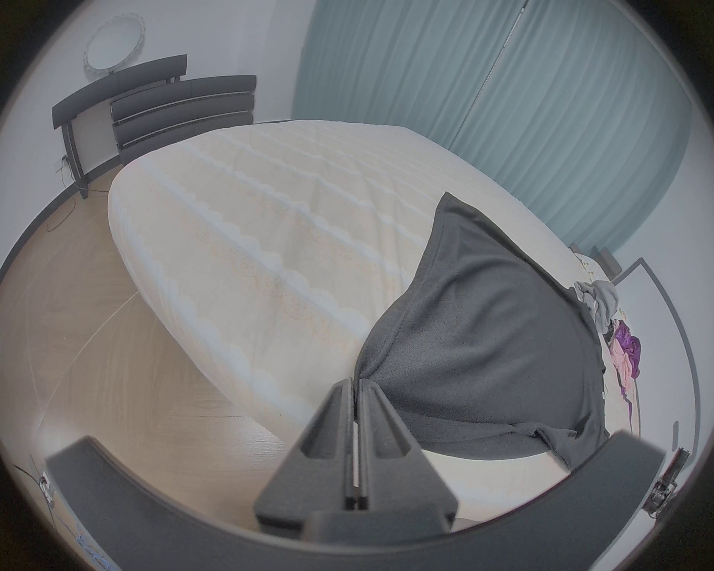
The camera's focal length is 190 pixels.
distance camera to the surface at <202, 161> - 21.1 cm
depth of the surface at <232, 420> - 36.0 cm
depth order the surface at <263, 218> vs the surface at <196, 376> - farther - the surface at <196, 376>
